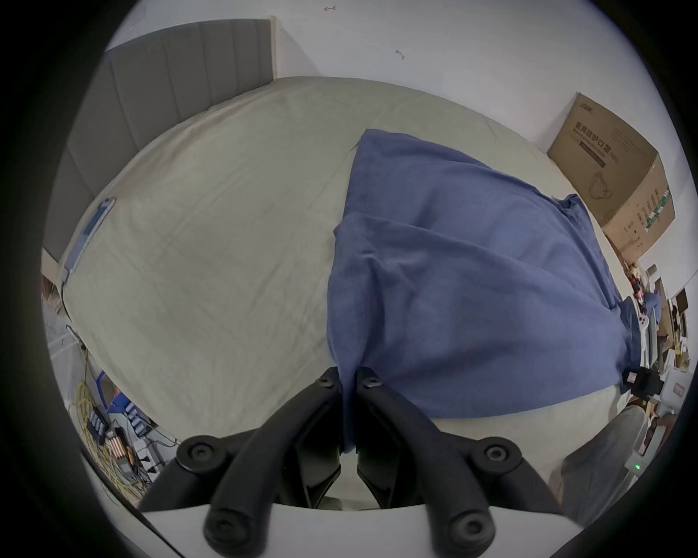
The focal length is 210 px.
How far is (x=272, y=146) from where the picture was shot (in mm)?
235

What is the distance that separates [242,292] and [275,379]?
2.51 inches

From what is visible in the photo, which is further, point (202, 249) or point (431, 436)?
point (202, 249)

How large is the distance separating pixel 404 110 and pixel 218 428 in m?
0.615

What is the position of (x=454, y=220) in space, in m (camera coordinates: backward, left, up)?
(-0.187, -0.107, 0.060)

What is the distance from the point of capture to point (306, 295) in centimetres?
13.7

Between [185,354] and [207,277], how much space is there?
0.198 ft

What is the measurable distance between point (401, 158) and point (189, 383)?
31.3cm

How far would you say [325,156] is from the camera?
0.226 metres

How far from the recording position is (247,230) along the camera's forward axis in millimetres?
159

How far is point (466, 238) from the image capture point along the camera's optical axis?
17.7cm

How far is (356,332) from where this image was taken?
124mm

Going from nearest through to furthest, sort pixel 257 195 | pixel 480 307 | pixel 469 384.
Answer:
pixel 469 384 → pixel 480 307 → pixel 257 195

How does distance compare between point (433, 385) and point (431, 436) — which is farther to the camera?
point (433, 385)

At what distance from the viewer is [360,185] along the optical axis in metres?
0.198

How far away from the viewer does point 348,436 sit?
0.084m

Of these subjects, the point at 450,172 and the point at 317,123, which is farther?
the point at 317,123

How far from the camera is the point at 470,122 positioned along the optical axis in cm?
44.9

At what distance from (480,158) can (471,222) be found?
8.95 inches

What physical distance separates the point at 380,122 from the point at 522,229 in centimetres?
30.0

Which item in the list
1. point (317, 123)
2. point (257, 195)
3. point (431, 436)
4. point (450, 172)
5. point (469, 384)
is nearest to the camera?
point (431, 436)

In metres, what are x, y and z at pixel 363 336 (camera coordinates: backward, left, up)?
(-0.124, -0.009, -0.035)

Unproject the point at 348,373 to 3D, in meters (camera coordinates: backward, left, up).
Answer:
(-0.100, 0.001, -0.049)
